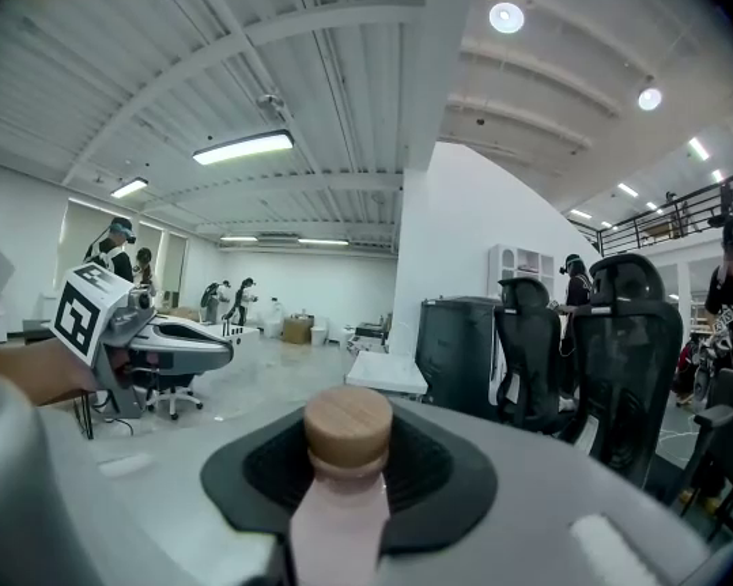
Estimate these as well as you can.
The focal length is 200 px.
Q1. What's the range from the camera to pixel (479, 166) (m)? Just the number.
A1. 2.80

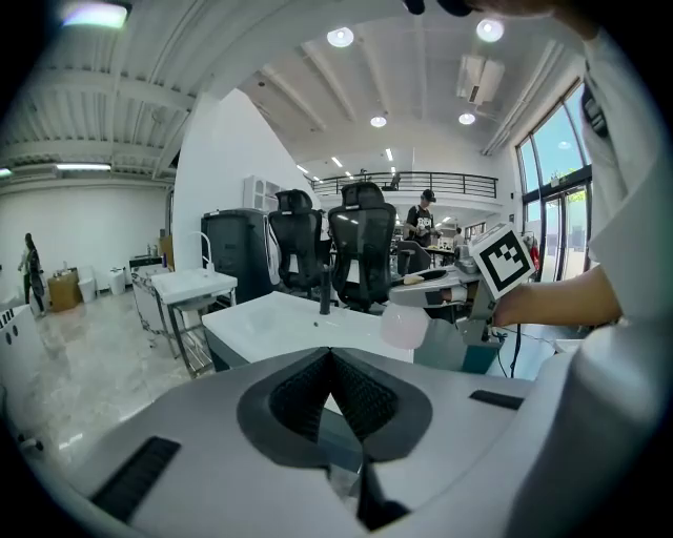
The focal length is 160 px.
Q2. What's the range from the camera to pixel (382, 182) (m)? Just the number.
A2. 5.54

